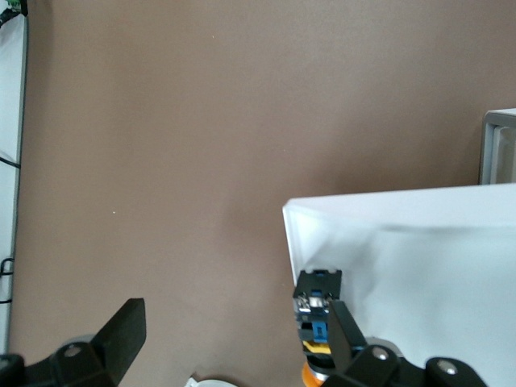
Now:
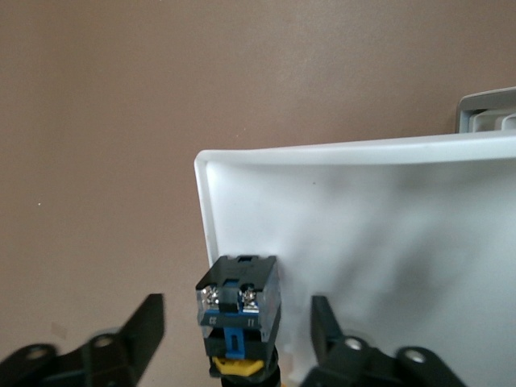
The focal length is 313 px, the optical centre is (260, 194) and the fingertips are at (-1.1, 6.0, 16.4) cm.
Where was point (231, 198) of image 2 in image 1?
[310, 231]
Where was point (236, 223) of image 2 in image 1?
[315, 246]
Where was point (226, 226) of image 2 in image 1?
[307, 248]
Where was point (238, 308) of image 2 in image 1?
[322, 309]
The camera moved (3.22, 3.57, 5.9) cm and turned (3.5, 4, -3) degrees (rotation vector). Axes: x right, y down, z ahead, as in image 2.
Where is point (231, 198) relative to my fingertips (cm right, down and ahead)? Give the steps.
In image 1: (310, 231)
Lens distortion: small
Without the rotation = (310, 231) rotated by (-3.5, -4, 3) degrees = (286, 252)
Shift in x = 286 - 231 = 55 px
Pixels from centre = 286 - 260 = 26 px
Depth = (focal length * move right - pixels from centre * move ahead) / shift = (313 * 3.22 - 26 * 5.9) / 55 = (1007.86 - 153.4) / 55 = 854.46 / 55 = 15.5 cm
Right of the camera = (x - centre x) * depth / focal length = (231 - 260) * 15.5 / 313 = -1.4 cm
Down from the camera = (y - centre y) * depth / focal length = (198 - 194) * 15.5 / 313 = 0.2 cm
From the fingertips = (right, down, depth) - fingertips = (-1.4, 0.2, 15.5) - (-1.1, 6.0, 16.4) = (-0.3, -5.8, -0.9) cm
If I closed now, would that point be between the fingertips? no
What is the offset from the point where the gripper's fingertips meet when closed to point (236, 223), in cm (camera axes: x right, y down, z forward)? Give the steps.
In image 1: (315, 246)
Lens distortion: small
Without the rotation = (315, 246) rotated by (-3.5, -4, 3) degrees = (290, 268)
Shift in x = 290 - 236 = 54 px
Pixels from centre = 290 - 260 = 30 px
Depth = (focal length * move right - pixels from centre * move ahead) / shift = (313 * 3.22 - 30 * 5.9) / 54 = (1007.86 - 177) / 54 = 830.86 / 54 = 15.4 cm
Right of the camera = (x - centre x) * depth / focal length = (236 - 260) * 15.4 / 313 = -1.2 cm
Down from the camera = (y - centre y) * depth / focal length = (223 - 194) * 15.4 / 313 = 1.4 cm
From the fingertips = (right, down, depth) - fingertips = (-1.2, 1.4, 15.4) - (-1.1, 6.0, 16.4) = (-0.1, -4.6, -1.0) cm
If I closed now, would that point be between the fingertips? no
